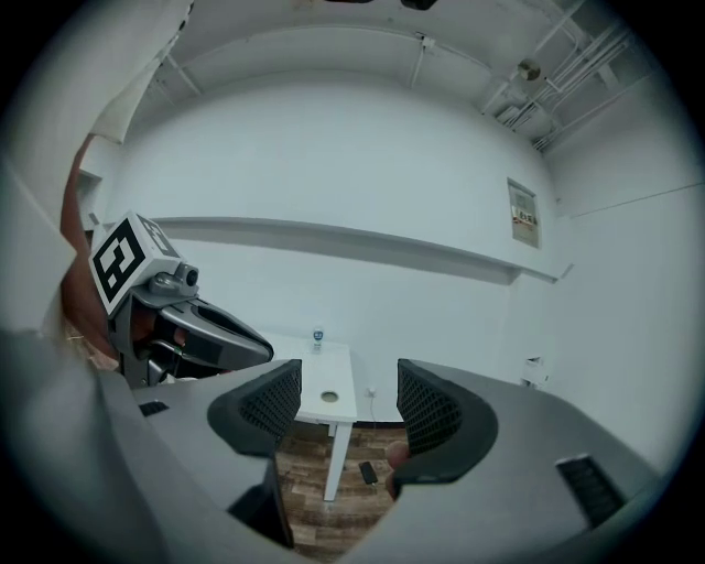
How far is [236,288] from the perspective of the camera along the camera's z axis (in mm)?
1072

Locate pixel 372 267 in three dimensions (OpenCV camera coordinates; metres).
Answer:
(0.152, -0.086, 1.079)

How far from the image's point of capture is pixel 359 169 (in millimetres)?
936

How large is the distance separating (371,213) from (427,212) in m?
0.359

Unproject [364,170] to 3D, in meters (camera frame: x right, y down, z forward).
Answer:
(0.091, -0.691, 0.936)

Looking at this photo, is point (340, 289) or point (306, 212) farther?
point (340, 289)

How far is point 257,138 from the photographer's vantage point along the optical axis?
0.920 metres

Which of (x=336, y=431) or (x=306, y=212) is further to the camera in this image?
(x=306, y=212)

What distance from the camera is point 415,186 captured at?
3.094 ft

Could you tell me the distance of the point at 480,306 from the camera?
1.086 metres

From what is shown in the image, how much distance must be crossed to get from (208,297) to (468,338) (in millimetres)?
2033

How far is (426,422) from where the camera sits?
0.062 m

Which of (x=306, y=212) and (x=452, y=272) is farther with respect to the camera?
(x=452, y=272)

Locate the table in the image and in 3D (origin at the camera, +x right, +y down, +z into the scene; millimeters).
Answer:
(329, 380), at (-83, 422, 638)

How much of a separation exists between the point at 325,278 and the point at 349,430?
2.714ft

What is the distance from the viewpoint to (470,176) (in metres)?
0.955

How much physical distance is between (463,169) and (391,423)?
6.858ft

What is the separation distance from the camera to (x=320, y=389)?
0.572m
